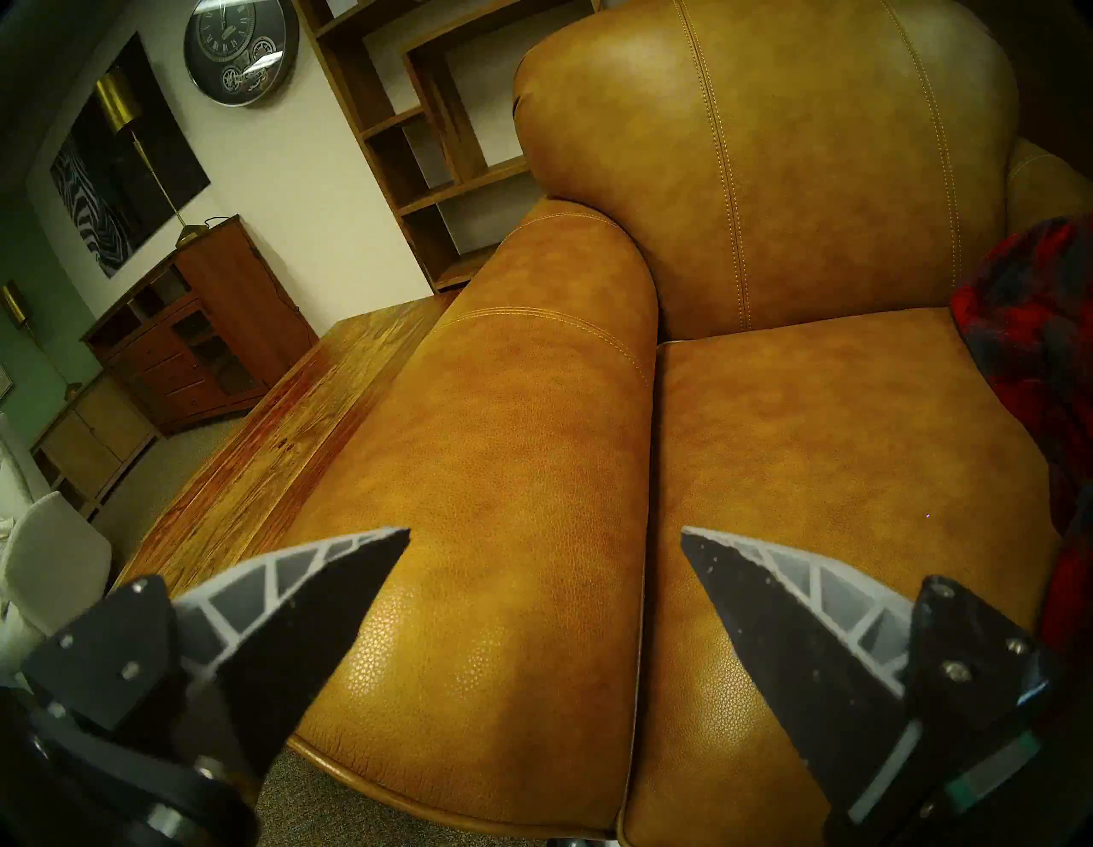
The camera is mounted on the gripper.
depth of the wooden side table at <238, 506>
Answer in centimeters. 66.5 cm
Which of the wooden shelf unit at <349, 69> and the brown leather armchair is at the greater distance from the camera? the wooden shelf unit
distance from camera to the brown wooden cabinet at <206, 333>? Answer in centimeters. 184.6 cm
